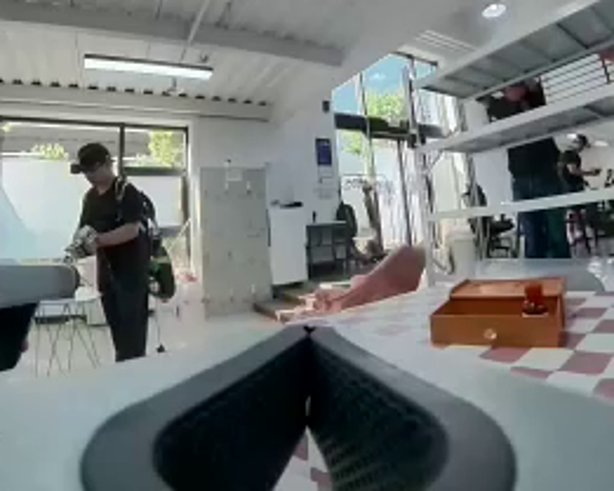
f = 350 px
So how much further back is the spot at (328, 189) than the spot at (408, 12), then? Report lengths in m. Number only. 2.99
Distance from the spot at (408, 12) to the spot at (441, 292)? Report lengths in m. Number only. 2.58
Which is further into the scene, the spot at (271, 55) or the spot at (441, 292)? spot at (271, 55)
Work out how far the spot at (422, 212) is from the camera's viewpoint. Report lengths in m. Number only. 2.11
Calculate the distance from the spot at (328, 189) to the spot at (281, 264). Report lengths in m. Number only. 1.55
